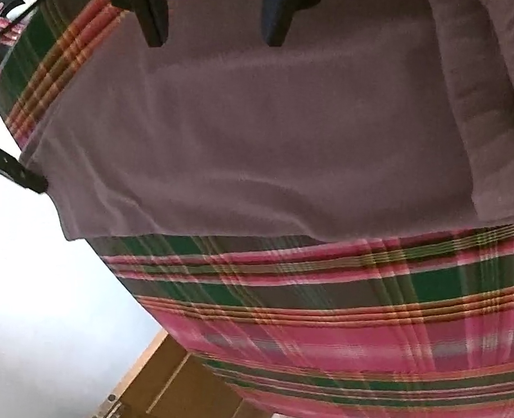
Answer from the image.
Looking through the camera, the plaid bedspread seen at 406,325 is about 25.7 cm away.
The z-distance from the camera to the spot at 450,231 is 18.1 cm.
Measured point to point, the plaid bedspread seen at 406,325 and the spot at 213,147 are 21.0 cm apart.
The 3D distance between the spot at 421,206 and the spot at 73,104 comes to 24.5 cm.
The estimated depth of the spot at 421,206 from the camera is 16.3 cm.
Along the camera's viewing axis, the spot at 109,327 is 122.6 cm out.
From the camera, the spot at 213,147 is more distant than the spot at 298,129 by 3.1 cm.
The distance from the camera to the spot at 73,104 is 22.8 cm.
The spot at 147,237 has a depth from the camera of 32.8 cm.
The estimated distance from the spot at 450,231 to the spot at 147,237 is 26.4 cm.
